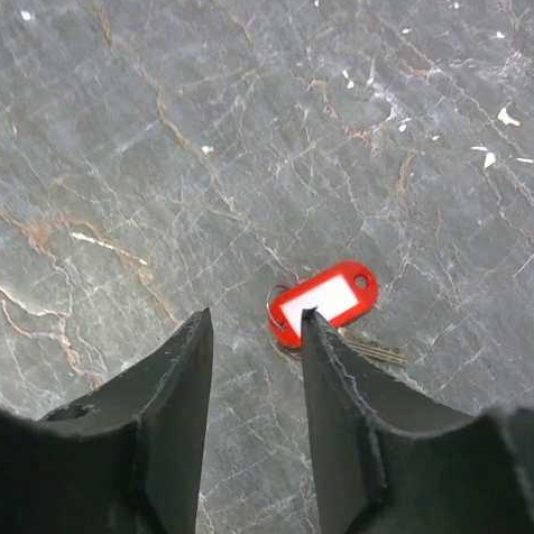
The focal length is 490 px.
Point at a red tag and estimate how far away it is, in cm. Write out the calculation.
Position in the image: (341, 292)
Edge pixels: (271, 330), (373, 277)
Span in the image = √((373 - 271)² + (330 - 277)²) = 115 px
True span ≈ 4.8 cm
Depth = focal length × true span / span in the image = 490 × 4.8 / 115 = 20.5 cm
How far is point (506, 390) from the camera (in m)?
0.194
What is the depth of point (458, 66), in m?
0.232
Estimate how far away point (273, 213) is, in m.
0.205
